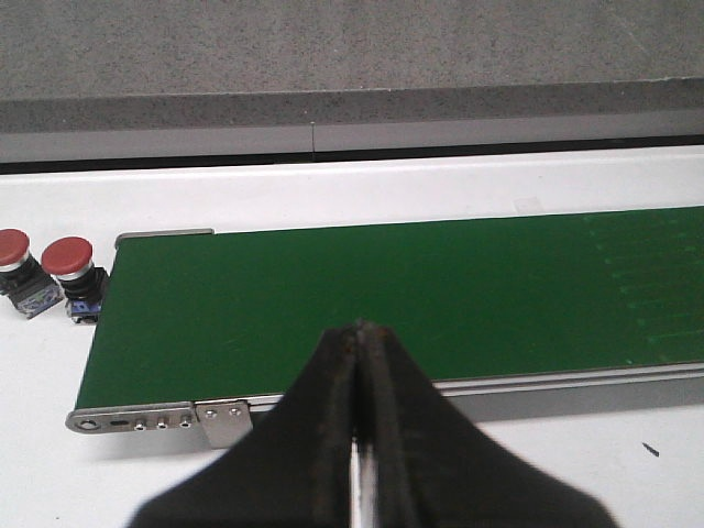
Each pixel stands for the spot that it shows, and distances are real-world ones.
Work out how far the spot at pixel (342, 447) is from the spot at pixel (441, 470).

1.6cm.

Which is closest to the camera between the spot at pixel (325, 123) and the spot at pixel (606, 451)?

The spot at pixel (606, 451).

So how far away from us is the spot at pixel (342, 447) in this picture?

7.6cm.

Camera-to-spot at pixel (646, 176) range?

60.0cm.

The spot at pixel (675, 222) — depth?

45.3cm.

